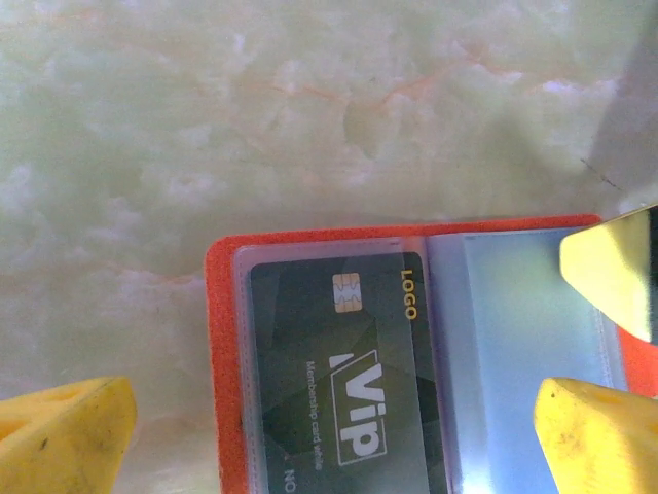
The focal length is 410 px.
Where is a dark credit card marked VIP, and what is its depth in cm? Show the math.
Position in the image: (348, 390)
Edge pixels: (258, 387), (432, 370)
Span in the image = √((432 - 258)² + (387 - 370)²) = 175 px
Real span ≈ 5.2 cm
Depth = focal length × real span / span in the image = 410 × 5.2 / 175 = 12.2 cm
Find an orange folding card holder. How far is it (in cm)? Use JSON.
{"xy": [641, 355], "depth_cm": 14.0}
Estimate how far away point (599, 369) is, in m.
0.137
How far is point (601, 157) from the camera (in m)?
0.159
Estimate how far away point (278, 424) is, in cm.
11.2
